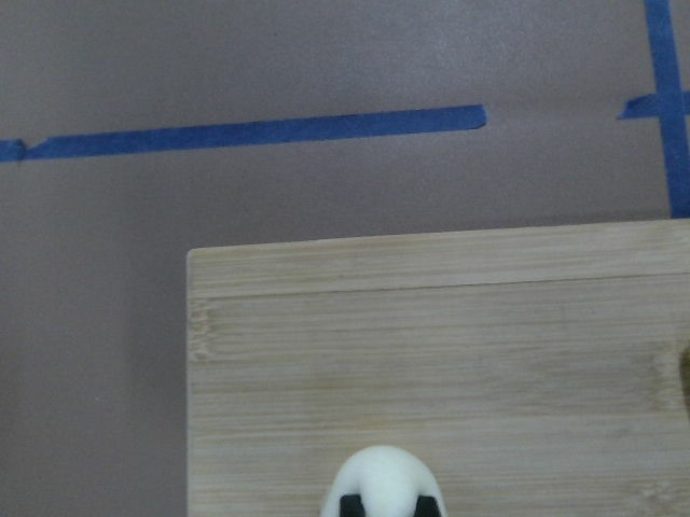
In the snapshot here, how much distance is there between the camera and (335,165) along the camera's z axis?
203 millimetres

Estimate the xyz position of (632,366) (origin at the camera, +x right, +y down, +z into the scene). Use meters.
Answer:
(0.097, 0.037, 0.169)

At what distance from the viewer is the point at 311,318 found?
18.1 centimetres

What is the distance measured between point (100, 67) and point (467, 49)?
156 mm

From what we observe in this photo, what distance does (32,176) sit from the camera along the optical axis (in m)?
0.21

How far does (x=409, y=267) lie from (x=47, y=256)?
0.490 feet

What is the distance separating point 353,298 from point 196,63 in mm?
123

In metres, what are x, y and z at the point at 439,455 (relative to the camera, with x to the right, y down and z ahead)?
(0.032, 0.068, 0.171)

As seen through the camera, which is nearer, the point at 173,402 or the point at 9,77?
the point at 173,402

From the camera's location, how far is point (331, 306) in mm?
181

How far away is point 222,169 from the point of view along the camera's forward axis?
0.21 metres

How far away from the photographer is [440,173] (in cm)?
19.9

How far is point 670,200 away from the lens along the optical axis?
191mm

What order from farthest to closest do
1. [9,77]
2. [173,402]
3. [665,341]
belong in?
[9,77], [173,402], [665,341]

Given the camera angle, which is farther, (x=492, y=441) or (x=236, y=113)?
(x=236, y=113)

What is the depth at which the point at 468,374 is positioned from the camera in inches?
6.84

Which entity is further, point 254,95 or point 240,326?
point 254,95

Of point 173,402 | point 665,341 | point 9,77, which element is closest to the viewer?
point 665,341

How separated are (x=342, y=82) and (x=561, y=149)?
9.2 centimetres

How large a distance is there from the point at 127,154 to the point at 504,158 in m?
0.15

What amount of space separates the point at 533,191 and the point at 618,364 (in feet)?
0.23

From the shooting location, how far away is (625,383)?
169 mm

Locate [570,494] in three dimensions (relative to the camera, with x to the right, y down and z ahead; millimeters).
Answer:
(75, 80, 166)
